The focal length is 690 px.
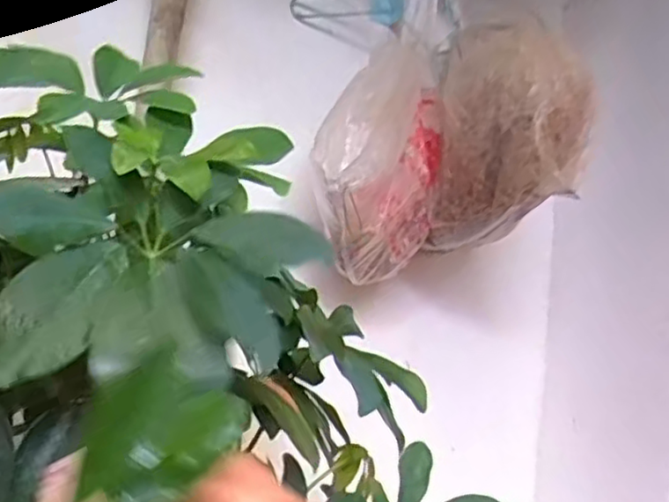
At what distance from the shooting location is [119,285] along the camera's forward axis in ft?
0.999

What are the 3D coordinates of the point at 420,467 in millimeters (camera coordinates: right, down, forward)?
(52, 131, 416)

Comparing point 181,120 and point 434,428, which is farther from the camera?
point 434,428

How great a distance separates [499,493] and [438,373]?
0.276m

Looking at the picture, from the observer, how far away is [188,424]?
22.6 cm

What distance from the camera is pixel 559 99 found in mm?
883

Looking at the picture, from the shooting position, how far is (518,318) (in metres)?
1.407

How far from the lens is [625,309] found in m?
1.259

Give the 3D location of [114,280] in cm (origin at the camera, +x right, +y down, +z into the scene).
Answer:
(-9.8, 1.3, 30.6)

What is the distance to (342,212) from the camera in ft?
2.795

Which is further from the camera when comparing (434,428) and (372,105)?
(434,428)

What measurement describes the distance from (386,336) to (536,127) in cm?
42.7

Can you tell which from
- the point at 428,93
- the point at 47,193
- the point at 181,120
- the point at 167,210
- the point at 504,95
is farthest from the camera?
the point at 428,93

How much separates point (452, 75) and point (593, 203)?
0.516 metres

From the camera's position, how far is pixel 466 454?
1.230 meters

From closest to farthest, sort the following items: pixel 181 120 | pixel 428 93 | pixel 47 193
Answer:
pixel 47 193
pixel 181 120
pixel 428 93

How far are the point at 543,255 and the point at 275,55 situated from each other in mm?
687

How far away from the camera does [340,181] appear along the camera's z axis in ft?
2.726

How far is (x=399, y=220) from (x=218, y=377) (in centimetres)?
68.1

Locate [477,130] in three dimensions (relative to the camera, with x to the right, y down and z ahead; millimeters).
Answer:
(187, -157, 897)

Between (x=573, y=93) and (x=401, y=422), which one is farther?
(x=401, y=422)

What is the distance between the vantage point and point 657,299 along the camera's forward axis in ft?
3.794

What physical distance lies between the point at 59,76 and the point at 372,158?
0.399 meters
